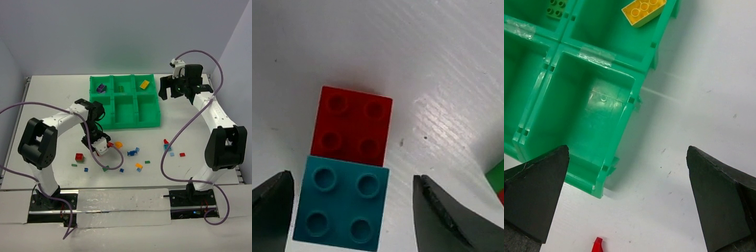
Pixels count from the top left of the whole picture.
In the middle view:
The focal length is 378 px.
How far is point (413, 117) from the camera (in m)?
0.187
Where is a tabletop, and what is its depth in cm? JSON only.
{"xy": [494, 0], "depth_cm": 16.6}
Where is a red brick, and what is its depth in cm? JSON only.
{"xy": [351, 125], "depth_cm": 15.9}
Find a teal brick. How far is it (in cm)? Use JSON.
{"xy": [341, 205], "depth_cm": 13.9}
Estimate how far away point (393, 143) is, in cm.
19.2
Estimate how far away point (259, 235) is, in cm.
10.7
